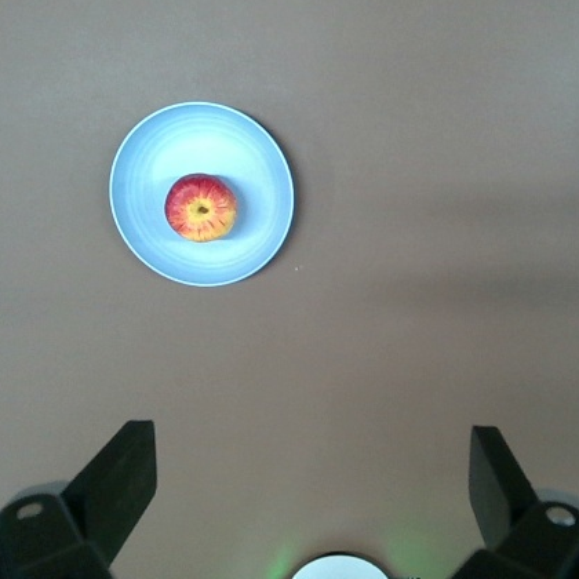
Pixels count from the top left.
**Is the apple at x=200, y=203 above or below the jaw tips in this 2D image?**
above

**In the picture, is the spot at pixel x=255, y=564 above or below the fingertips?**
below

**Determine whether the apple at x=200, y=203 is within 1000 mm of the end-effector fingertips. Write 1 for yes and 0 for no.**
1

